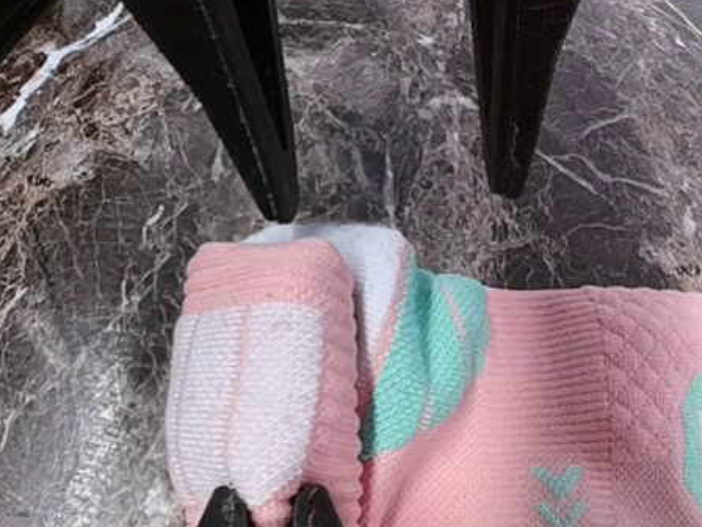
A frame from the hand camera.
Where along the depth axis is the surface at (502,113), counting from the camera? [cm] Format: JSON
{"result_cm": 9.3}

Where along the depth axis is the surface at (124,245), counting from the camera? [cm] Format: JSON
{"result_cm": 14.9}

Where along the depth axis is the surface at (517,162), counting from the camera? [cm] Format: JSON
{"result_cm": 9.9}

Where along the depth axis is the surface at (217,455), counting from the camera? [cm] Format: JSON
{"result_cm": 9.1}

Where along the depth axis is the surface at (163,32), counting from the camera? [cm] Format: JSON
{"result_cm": 7.9}

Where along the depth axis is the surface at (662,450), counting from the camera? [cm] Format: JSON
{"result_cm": 11.5}

